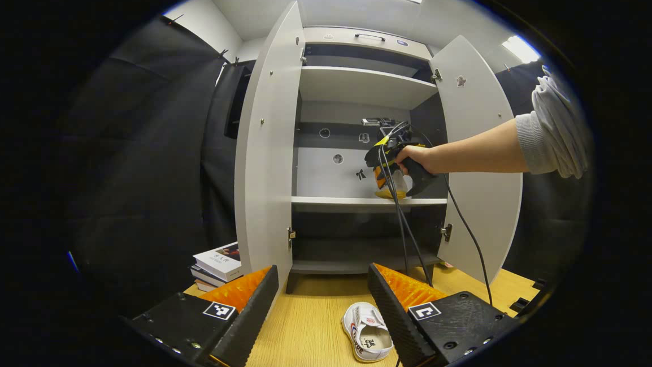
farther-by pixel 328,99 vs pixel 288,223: 25.6 centimeters
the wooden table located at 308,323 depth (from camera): 29.8 centimeters
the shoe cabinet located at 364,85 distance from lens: 52.8 centimeters
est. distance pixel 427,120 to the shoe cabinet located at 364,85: 26.7 centimeters
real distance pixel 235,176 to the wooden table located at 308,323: 39.6 centimeters
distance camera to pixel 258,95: 19.6 centimeters
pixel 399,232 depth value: 65.6 centimeters
